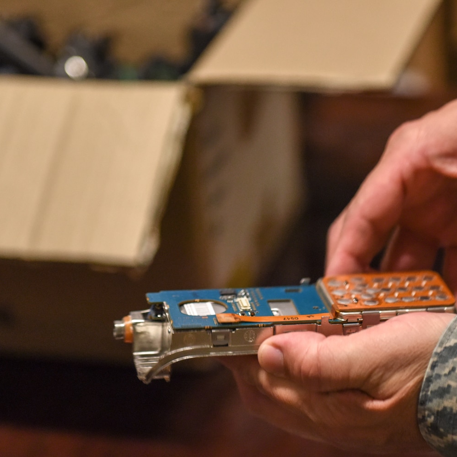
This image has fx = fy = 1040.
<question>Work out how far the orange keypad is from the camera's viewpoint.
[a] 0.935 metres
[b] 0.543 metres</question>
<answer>b</answer>
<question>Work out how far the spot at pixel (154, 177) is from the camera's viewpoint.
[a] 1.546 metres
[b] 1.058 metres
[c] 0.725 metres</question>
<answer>c</answer>
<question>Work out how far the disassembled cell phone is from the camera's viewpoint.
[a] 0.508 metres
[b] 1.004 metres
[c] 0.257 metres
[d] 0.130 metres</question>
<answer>a</answer>
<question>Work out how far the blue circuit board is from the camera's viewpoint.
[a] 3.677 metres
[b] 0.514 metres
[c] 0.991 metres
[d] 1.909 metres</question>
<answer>b</answer>
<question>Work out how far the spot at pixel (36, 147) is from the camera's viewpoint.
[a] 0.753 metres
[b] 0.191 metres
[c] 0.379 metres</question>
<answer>a</answer>
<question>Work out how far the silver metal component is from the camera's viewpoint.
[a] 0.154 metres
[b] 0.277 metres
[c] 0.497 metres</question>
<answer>c</answer>
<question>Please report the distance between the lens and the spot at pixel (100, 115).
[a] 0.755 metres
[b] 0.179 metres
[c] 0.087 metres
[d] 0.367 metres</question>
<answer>a</answer>
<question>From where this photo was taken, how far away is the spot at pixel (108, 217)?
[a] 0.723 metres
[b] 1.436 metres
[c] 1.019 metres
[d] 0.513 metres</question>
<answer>a</answer>
